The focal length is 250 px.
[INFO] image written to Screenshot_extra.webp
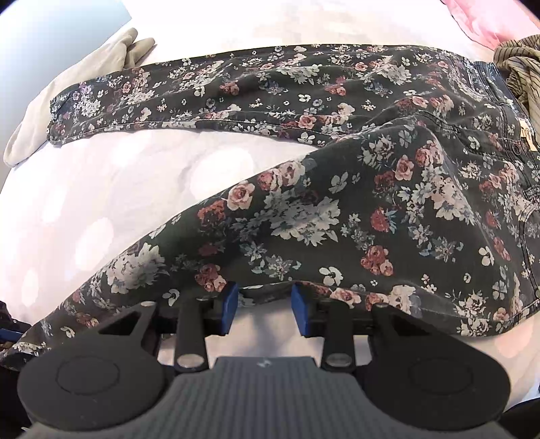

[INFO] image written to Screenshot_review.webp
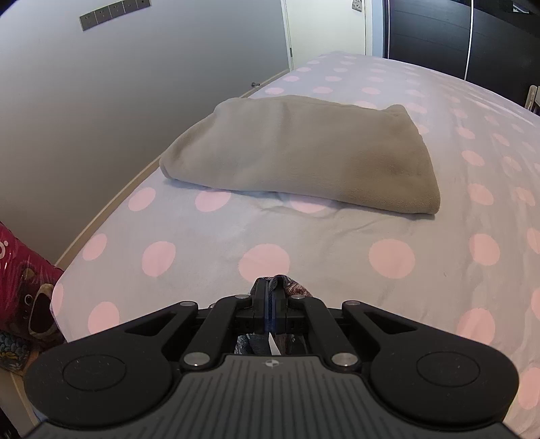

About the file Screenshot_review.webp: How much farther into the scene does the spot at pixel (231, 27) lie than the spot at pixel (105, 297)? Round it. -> Around 1.05 m
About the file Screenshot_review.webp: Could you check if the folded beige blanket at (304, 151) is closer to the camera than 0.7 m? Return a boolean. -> True
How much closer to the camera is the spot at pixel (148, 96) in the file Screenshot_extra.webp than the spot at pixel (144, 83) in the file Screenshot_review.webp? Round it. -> 0.75 m
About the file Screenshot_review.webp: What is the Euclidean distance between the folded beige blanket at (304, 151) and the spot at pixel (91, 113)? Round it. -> Around 1.18 m
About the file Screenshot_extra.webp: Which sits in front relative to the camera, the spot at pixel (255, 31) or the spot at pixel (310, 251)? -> The spot at pixel (310, 251)
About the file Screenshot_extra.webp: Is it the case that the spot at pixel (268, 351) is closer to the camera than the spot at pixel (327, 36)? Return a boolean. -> True
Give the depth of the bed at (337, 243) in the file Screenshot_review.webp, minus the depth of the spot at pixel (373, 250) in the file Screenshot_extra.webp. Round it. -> 0.19 m
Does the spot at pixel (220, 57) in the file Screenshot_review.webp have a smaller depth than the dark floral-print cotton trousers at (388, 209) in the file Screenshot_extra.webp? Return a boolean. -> False
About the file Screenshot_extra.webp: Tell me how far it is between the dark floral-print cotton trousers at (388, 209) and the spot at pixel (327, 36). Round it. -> Around 0.38 m
